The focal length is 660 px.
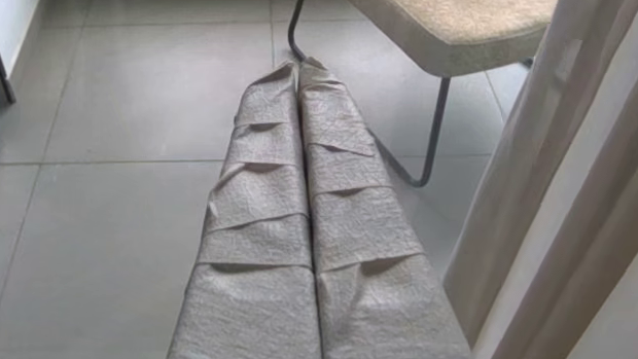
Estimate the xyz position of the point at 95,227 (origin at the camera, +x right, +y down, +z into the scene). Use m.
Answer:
(-0.441, 0.097, 1.281)

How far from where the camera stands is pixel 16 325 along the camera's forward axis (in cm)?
115.5

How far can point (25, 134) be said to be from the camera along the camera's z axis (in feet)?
4.664

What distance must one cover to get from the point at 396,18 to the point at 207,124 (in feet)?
1.604

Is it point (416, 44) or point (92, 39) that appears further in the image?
point (92, 39)

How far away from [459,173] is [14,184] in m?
0.930

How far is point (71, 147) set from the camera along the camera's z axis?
4.603 ft

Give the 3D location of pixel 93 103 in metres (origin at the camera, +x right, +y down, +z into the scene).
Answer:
(-0.524, -0.176, 1.486)

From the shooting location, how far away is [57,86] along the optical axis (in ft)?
4.958

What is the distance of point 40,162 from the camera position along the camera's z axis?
1376 mm

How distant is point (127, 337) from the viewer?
114.5 centimetres

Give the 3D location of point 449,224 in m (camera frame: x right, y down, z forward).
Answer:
(0.251, 0.085, 1.333)

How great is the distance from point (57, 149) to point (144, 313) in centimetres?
45.8

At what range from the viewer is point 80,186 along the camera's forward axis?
4.407 ft

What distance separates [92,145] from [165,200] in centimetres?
23.2

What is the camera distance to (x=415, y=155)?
1.436 metres

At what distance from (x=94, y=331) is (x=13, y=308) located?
0.546 ft

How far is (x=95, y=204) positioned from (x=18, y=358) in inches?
13.05

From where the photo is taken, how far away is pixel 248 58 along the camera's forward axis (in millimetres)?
1609
